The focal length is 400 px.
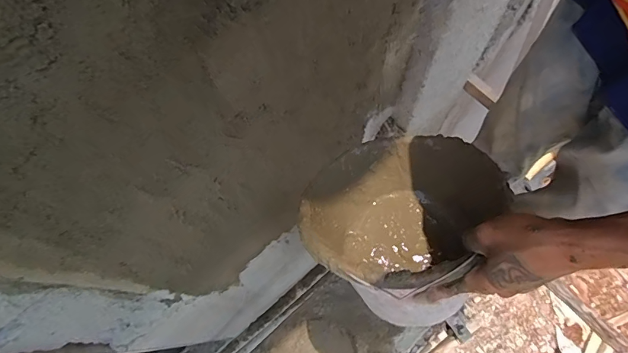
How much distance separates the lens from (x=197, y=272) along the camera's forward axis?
3.514 ft

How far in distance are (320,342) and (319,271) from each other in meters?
0.51

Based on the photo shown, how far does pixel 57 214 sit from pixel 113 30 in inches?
10.95

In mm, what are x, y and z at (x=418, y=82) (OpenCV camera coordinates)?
(290, -260, 1113)

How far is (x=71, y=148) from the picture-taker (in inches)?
18.19

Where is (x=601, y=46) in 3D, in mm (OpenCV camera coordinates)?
(294, -133, 411)

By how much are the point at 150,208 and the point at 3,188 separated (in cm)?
24.3

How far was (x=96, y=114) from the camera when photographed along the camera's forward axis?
1.482ft

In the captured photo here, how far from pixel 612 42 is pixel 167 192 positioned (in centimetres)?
62.9

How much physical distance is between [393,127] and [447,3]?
551mm

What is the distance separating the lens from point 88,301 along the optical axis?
82.3cm

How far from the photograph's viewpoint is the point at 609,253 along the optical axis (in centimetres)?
31.0

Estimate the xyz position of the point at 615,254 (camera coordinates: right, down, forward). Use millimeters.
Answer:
(232, 60, 308)

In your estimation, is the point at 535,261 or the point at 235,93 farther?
the point at 235,93

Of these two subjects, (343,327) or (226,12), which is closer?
(226,12)

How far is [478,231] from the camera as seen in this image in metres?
0.39

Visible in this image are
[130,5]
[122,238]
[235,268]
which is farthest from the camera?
[235,268]

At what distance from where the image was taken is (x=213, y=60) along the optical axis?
1.684 ft

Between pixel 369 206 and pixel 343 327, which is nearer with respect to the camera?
pixel 369 206

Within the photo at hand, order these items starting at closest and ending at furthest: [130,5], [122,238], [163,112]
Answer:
[130,5]
[163,112]
[122,238]

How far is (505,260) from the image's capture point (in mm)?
357

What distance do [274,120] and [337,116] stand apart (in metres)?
0.22

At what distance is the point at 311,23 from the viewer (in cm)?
59.3
